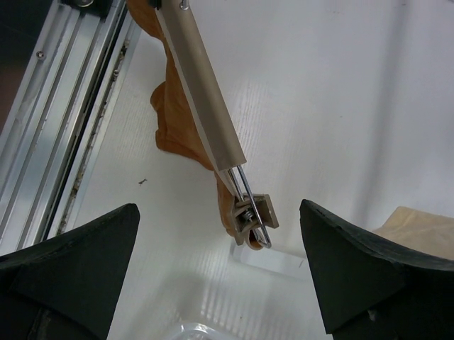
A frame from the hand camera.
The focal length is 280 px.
range to the beige fabric located at (426, 233) from gripper tips: 227 mm
